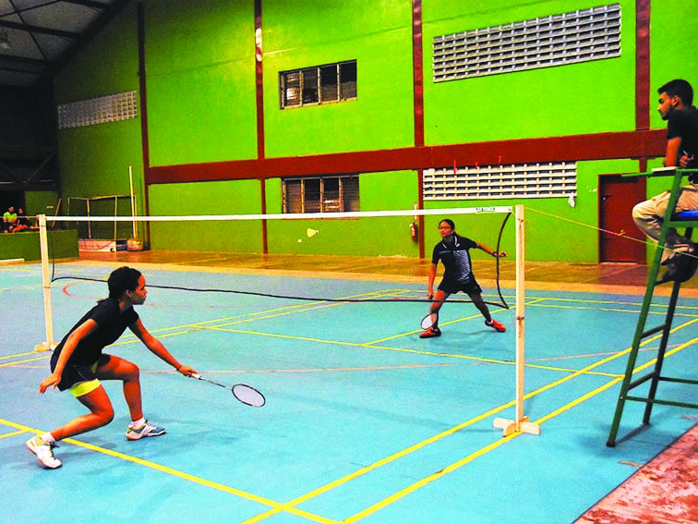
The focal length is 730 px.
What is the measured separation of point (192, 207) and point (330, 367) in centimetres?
2279

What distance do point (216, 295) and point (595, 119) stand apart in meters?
11.9

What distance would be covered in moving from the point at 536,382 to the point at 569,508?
3434 mm

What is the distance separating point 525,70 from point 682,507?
62.6 ft

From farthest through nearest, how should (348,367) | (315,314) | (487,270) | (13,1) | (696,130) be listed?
1. (13,1)
2. (487,270)
3. (315,314)
4. (348,367)
5. (696,130)

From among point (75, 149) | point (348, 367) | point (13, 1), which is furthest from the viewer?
point (75, 149)

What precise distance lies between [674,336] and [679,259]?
17.0 feet

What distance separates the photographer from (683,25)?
19225 millimetres

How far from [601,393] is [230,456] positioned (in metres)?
3.83

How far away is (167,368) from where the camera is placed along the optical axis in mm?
9218

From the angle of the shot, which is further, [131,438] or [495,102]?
[495,102]

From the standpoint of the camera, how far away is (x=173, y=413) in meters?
7.17

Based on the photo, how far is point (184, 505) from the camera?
4.86 metres

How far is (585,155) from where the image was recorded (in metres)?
21.0

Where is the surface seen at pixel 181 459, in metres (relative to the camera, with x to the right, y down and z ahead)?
(-1.32, 1.56, 5.82)

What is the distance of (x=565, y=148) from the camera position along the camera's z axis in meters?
21.3

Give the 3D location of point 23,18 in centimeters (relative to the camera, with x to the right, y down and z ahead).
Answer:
(-1367, -1024, 3113)

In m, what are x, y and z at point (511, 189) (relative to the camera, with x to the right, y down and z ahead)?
(4.96, -2.20, 22.33)

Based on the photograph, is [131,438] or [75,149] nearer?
[131,438]

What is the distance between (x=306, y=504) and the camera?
4.83 meters

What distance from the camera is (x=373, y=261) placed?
23.9 meters

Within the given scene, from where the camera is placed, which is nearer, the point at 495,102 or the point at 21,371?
the point at 21,371

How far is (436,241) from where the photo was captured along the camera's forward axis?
23.6 metres
